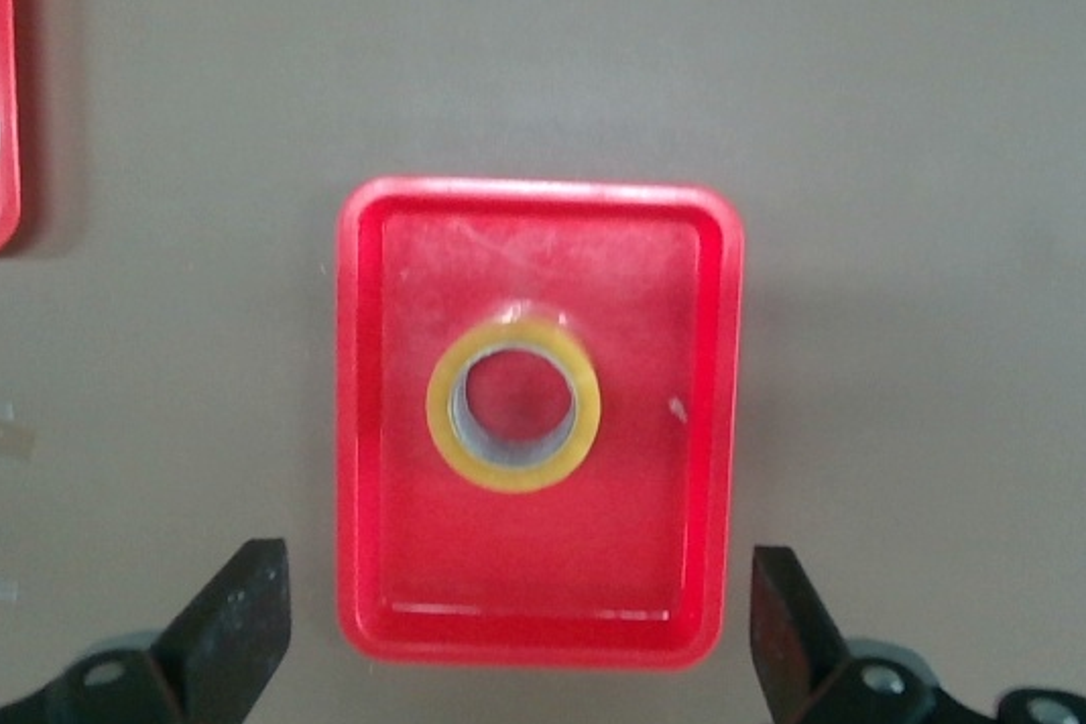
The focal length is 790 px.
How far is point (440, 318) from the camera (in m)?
0.548
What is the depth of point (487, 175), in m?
0.539
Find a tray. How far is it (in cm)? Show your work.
Location: (395, 582)
Endpoints: (530, 666), (542, 182)
Apparent span = √((542 - 530)² + (666 - 182)²) = 484 px
Actual span ≈ 33.2 cm
Distance = focal length × actual span / apparent span = 790 × 33.2 / 484 = 54.2 cm
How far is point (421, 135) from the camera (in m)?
0.537
